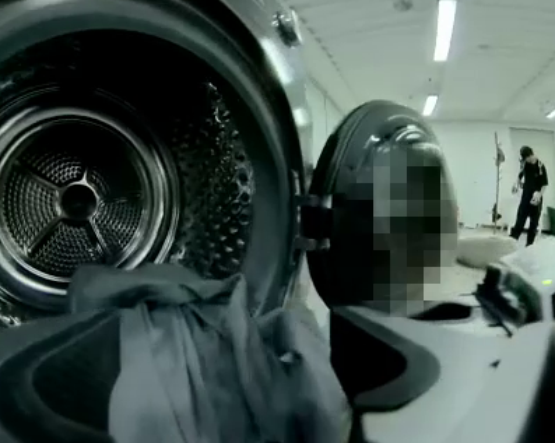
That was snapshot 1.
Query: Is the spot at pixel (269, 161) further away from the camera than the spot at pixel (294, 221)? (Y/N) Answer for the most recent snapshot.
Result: N
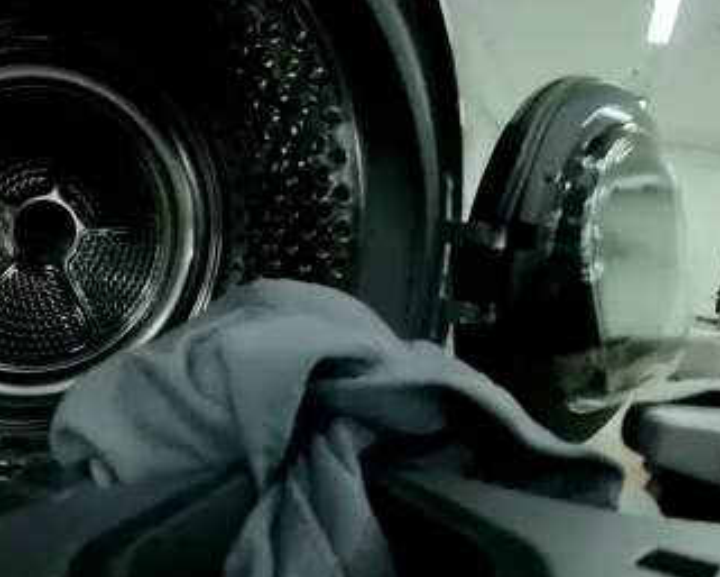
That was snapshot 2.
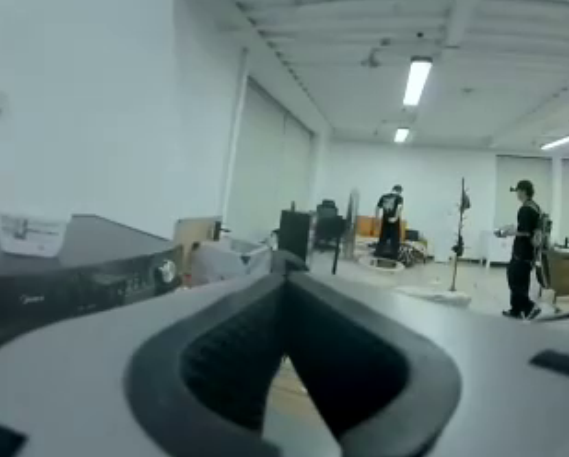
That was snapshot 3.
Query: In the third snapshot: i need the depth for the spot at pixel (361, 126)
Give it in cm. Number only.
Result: 528.4
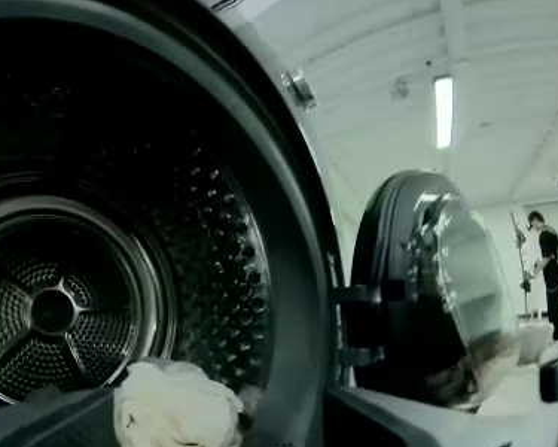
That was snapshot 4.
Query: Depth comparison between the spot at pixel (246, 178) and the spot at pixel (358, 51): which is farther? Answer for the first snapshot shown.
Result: spot at pixel (358, 51)
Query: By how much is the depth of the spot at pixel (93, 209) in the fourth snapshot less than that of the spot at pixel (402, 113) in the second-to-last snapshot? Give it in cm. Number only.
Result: 379.8
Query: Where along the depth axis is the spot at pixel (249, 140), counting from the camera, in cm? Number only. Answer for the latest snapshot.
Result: 18.8
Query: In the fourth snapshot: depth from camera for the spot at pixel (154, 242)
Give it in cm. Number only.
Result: 49.8
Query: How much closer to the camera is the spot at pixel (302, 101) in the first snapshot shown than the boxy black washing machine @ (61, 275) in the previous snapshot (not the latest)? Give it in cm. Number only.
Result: 17.1
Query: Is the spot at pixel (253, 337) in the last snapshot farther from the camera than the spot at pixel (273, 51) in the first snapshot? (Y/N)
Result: Y
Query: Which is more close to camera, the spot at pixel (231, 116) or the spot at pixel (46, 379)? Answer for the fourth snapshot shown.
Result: spot at pixel (231, 116)
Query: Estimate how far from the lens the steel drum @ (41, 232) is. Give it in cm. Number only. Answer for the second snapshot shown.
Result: 34.7
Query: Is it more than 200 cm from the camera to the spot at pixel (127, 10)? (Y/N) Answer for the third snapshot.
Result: N
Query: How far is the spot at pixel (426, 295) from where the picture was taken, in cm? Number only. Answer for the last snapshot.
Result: 23.2
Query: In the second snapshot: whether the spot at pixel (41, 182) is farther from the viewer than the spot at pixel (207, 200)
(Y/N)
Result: N
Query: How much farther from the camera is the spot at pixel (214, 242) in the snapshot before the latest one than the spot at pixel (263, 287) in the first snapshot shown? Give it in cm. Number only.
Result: 214.2
